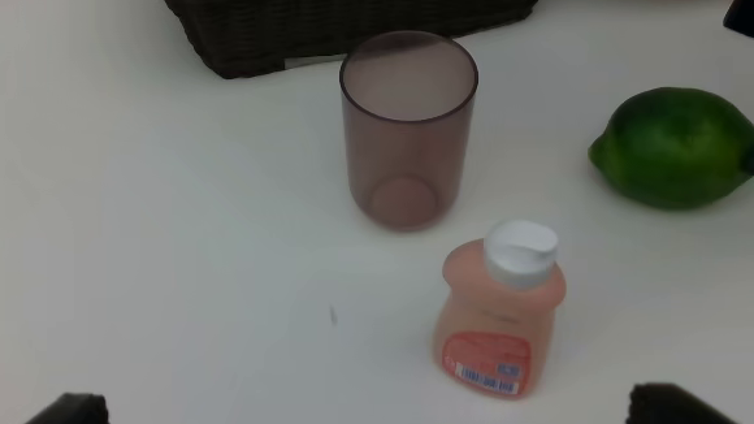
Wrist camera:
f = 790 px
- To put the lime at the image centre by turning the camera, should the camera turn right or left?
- right
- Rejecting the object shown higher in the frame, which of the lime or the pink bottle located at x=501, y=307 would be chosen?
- the pink bottle
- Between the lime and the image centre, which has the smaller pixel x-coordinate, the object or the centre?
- the centre
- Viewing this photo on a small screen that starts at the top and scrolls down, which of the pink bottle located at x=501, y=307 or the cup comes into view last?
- the pink bottle
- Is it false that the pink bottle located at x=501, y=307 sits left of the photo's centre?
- yes
